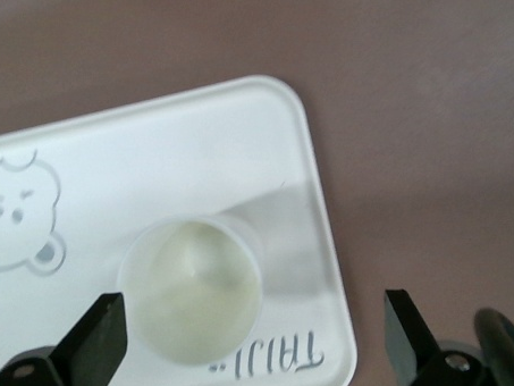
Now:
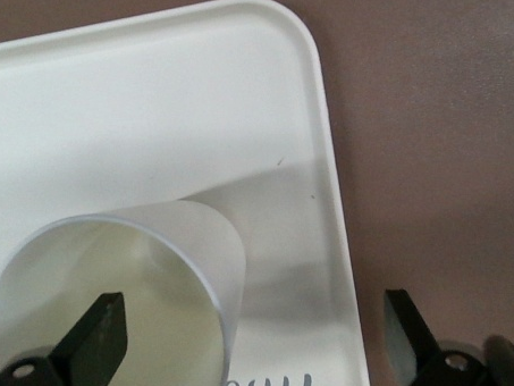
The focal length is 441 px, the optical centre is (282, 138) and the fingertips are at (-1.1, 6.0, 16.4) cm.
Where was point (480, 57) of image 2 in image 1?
[410, 106]
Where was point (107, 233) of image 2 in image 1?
[169, 240]
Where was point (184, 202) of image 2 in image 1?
[219, 215]
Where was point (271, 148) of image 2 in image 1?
[276, 175]
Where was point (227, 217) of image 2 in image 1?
[248, 224]
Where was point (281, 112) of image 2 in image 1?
[281, 151]
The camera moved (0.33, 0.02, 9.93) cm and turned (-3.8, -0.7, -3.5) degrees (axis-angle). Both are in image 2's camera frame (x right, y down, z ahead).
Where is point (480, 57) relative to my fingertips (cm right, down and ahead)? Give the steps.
Match in image 1: (410, 106)
Lens distortion: small
Without the rotation = (410, 106) rotated by (3.8, 0.7, 3.5) degrees = (419, 84)
Disparity in x = 419 - 480 = -61 px
Pixels from centre = 419 - 282 = 137 px
Depth = (focal length * move right - pixels from centre * move ahead) / disparity = (441 * 0.33 - 137 * 9.93) / (-61) = (145.53 - 1360.41) / (-61) = -1214.88 / (-61) = 19.9 cm
Right of the camera = (x - centre x) * depth / focal length = (480 - 282) * 19.9 / 441 = 8.9 cm
Down from the camera = (y - centre y) * depth / focal length = (57 - 138) * 19.9 / 441 = -3.7 cm
Offset = (right, down, depth) - fingertips = (8.9, -3.7, 19.9) - (-1.1, 6.0, 16.4) = (10.0, -9.7, 3.5) cm
Is that point where the fingertips would close? no
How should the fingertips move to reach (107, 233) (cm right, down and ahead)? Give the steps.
Match in image 1: (169, 240)
Lens distortion: small
Without the rotation = (169, 240) rotated by (3.8, 0.7, 3.5) degrees = (171, 203)
Disparity in x = 171 - 107 = 64 px
Pixels from centre = 171 - 282 = -111 px
Depth = (focal length * move right - pixels from centre * move ahead) / disparity = (441 * 0.33 - (-111) * 9.93) / 64 = (145.53 - (-1102.23)) / 64 = 1247.76 / 64 = 19.5 cm
Right of the camera = (x - centre x) * depth / focal length = (107 - 282) * 19.5 / 441 = -7.7 cm
Down from the camera = (y - centre y) * depth / focal length = (233 - 138) * 19.5 / 441 = 4.2 cm
Offset = (right, down, depth) - fingertips = (-7.7, 4.2, 19.5) - (-1.1, 6.0, 16.4) = (-6.6, -1.8, 3.1) cm
Is that point where the fingertips would close? no
